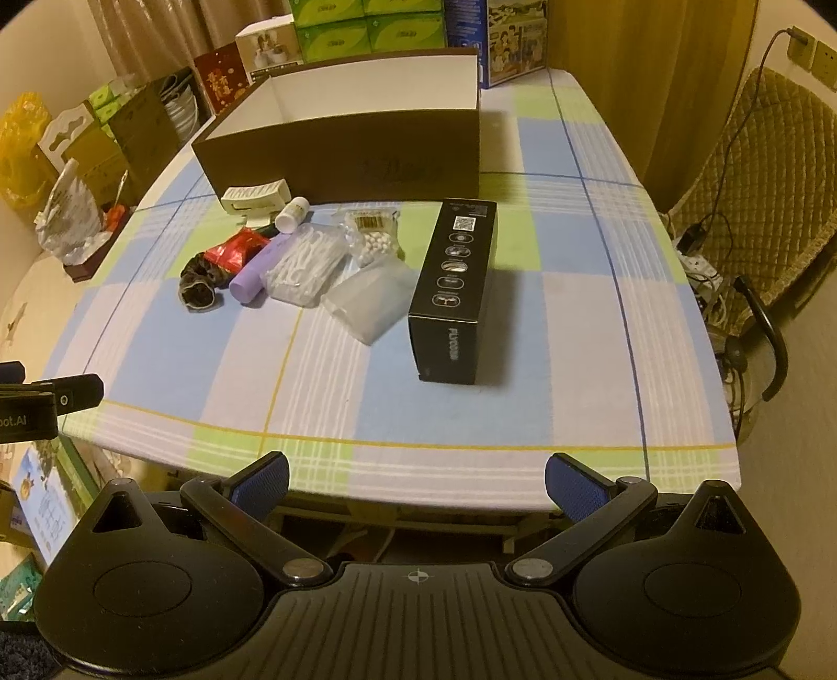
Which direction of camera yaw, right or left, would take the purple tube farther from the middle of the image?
right

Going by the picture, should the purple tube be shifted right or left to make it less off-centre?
right

